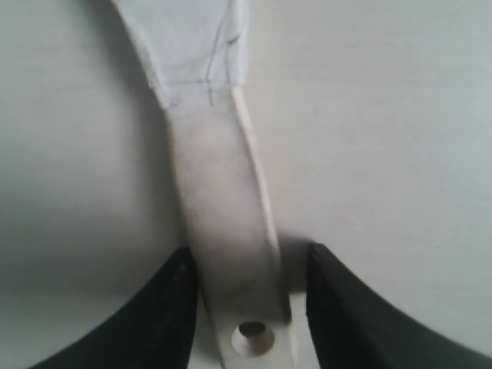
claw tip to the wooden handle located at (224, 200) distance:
3 centimetres
